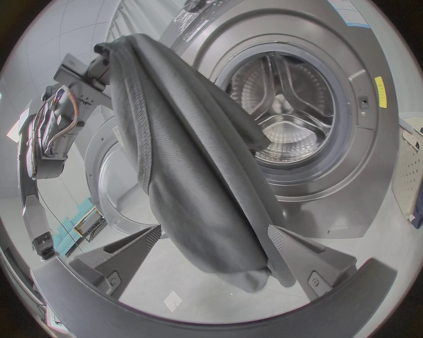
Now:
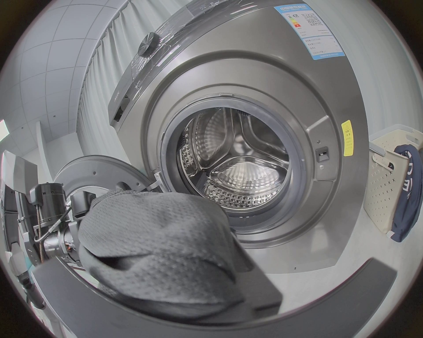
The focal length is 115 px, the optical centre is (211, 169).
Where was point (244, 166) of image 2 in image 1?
[283, 126]
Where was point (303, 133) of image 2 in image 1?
[347, 81]
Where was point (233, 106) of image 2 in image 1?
[288, 51]
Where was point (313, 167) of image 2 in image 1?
[356, 114]
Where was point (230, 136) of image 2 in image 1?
[270, 94]
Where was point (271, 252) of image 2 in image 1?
[311, 207]
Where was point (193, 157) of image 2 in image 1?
hidden
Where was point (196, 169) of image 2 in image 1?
hidden
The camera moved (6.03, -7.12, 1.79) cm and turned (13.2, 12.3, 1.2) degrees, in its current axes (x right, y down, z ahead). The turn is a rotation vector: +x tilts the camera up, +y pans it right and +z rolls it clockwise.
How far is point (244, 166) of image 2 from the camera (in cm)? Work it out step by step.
Same point in image 1: (283, 126)
Lens distortion: too large to triangulate
Estimated depth ≈ 51.0 cm
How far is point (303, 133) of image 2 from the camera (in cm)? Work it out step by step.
Same point in image 1: (347, 81)
Lens distortion: too large to triangulate
Estimated depth ≈ 13.9 cm
